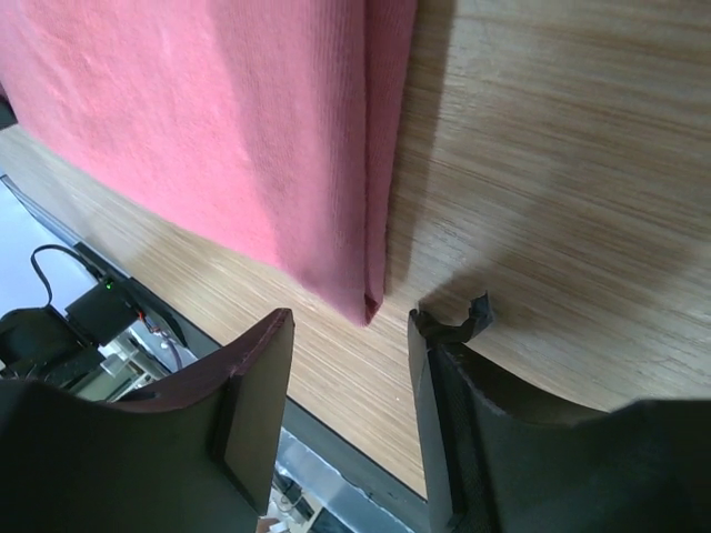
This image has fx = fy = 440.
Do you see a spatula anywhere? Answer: No
Can you tell how far the surface at (584, 426) is from the camera? A rough figure will do. Say it as you would aloud. Answer: Forty-three millimetres
Determine whether the salmon-pink t-shirt seen at (361, 301) is positioned at a distance of less than 70 millimetres from the camera. Answer: No
